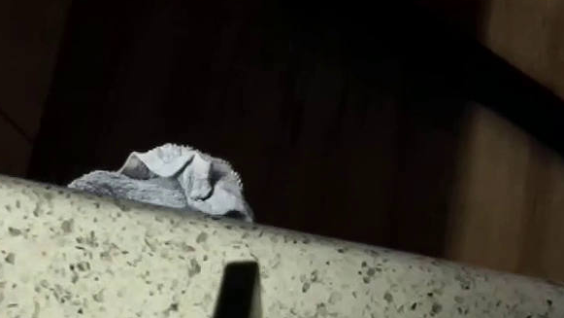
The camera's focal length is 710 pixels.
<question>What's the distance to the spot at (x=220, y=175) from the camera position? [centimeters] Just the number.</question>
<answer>39.2</answer>
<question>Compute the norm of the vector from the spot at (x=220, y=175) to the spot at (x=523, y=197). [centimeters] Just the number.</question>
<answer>91.7</answer>
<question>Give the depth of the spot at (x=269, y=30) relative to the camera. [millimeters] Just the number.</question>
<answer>1240</answer>
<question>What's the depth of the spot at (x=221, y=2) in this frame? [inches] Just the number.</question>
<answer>49.0</answer>
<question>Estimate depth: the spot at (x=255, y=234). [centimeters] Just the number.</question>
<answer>30.8</answer>
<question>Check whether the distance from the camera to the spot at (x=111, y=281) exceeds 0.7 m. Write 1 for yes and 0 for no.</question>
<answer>0</answer>
